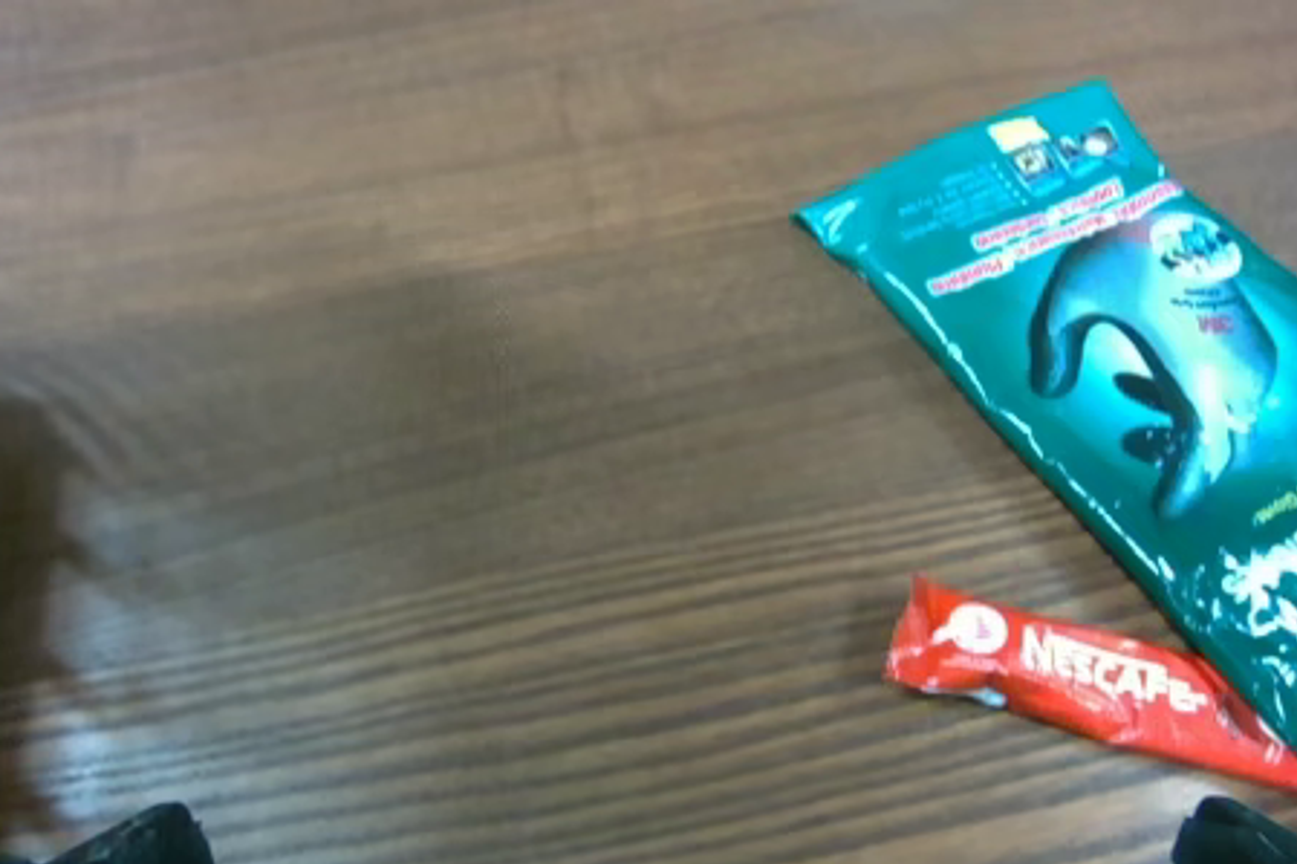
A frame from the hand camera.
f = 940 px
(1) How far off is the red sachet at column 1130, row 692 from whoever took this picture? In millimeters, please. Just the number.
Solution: 245
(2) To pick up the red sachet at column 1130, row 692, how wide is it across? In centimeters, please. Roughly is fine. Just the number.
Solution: 3
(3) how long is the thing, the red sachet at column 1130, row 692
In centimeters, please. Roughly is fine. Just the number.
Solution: 10
